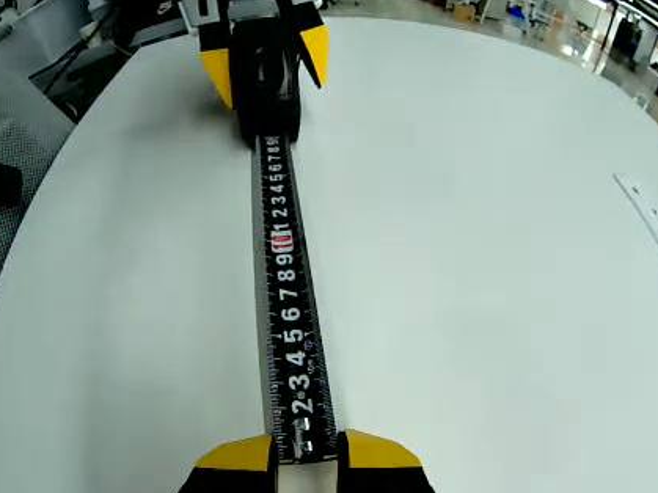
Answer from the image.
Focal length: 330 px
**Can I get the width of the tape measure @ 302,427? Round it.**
1 inch

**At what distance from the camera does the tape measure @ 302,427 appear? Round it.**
5 inches

